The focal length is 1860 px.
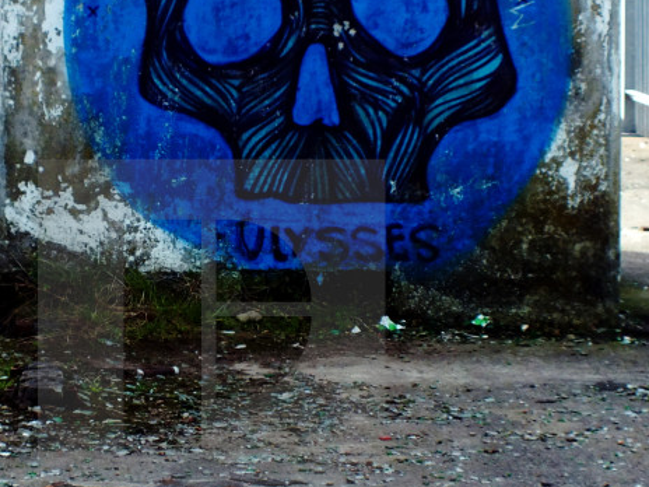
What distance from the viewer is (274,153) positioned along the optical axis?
276 inches

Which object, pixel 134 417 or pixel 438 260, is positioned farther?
pixel 438 260

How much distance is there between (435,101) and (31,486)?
271cm

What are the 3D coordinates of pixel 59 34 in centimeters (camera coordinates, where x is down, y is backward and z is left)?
(-77, -684, 98)

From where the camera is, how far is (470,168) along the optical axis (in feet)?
23.0

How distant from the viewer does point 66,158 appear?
22.6ft

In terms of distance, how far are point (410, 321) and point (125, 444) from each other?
1.97m

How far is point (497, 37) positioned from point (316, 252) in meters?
1.04

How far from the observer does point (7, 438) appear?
5.31 meters

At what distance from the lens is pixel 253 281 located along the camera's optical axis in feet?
23.0

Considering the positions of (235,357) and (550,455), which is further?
(235,357)

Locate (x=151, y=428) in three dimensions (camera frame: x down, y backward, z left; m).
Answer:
(0.55, -5.47, 0.51)

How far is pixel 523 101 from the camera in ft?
22.8

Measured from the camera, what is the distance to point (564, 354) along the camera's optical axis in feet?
21.8

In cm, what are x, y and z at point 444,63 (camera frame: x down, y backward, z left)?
(-67, -698, -44)

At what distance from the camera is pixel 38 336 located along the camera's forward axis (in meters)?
6.56

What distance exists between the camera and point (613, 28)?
6897mm

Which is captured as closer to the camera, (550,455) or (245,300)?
(550,455)

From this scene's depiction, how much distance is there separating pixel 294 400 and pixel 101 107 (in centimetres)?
162

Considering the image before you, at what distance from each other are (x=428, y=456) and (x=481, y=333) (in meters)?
1.77

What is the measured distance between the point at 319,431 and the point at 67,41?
6.90 feet
